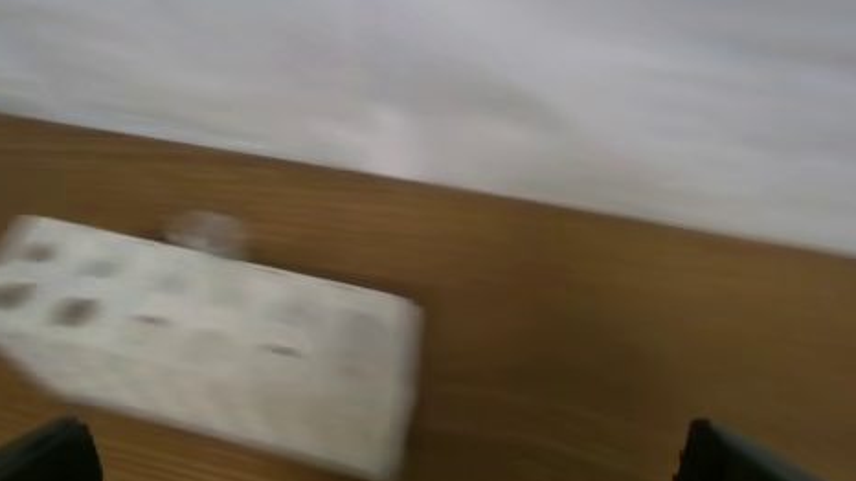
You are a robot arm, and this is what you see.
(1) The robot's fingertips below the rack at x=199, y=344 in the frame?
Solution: yes
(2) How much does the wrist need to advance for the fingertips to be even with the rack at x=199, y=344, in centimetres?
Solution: 11.1
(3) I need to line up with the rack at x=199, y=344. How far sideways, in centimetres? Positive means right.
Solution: -8.4
